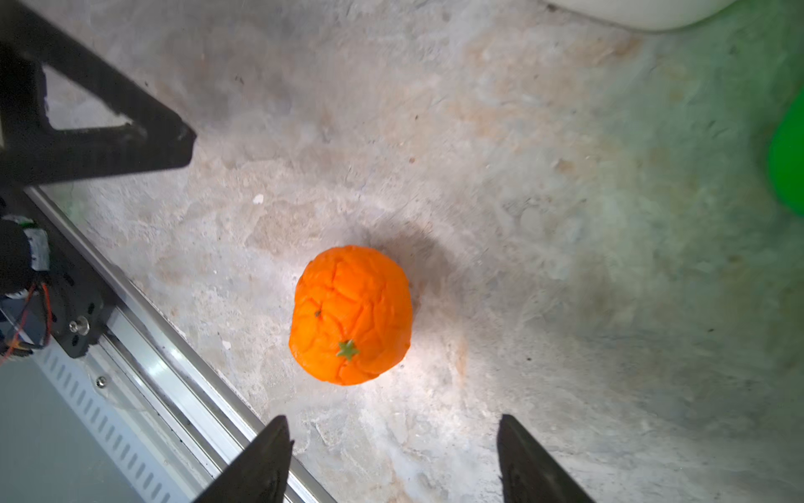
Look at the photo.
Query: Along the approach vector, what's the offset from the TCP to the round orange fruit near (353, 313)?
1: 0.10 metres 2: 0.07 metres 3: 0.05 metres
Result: 3
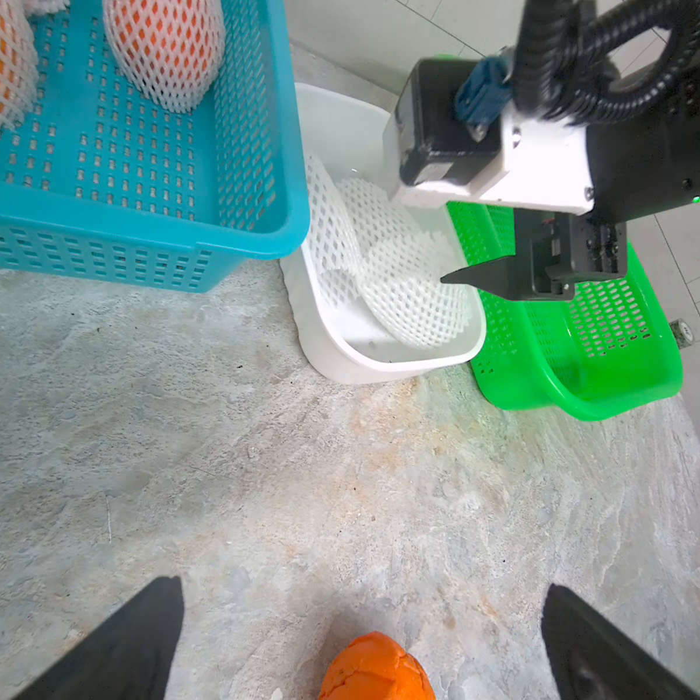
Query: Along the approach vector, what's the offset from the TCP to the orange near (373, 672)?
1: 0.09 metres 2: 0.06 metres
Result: 2
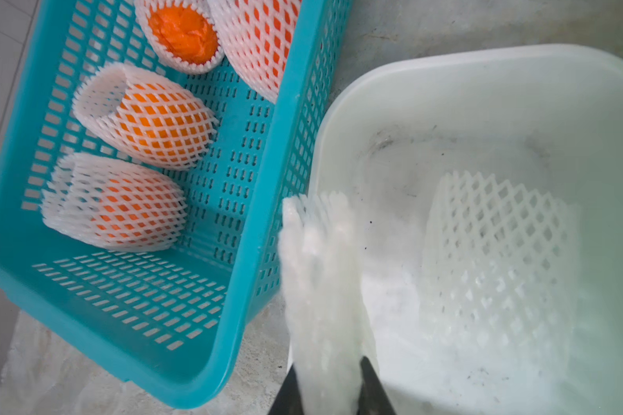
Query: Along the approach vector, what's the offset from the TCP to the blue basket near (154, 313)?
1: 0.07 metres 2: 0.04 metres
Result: 1
